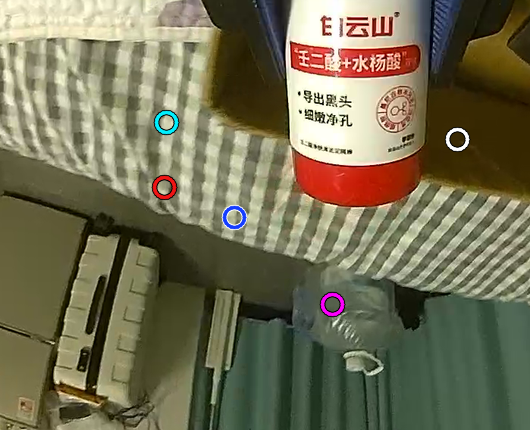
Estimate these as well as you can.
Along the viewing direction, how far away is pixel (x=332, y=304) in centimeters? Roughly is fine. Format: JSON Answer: {"result_cm": 152}
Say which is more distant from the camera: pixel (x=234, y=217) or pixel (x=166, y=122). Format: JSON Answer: {"result": "pixel (x=234, y=217)"}
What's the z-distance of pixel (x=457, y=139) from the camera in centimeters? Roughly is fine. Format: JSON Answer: {"result_cm": 19}
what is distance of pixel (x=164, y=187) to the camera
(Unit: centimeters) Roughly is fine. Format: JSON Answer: {"result_cm": 35}
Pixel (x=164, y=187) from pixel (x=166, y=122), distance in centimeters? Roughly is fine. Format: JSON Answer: {"result_cm": 6}
